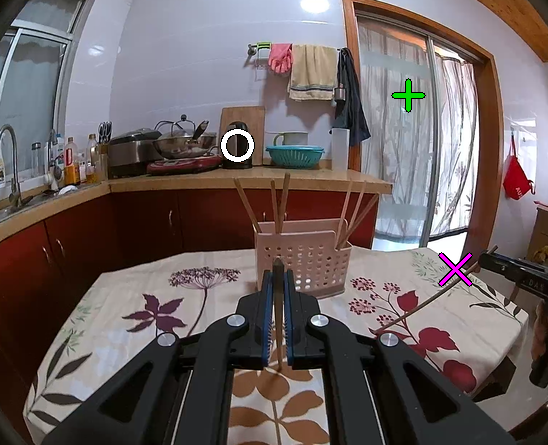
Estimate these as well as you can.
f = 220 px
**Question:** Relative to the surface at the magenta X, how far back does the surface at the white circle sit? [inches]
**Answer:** 18.9 in

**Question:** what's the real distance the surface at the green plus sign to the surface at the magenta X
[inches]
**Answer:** 56.0 in

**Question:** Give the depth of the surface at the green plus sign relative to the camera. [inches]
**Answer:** 48.9 in

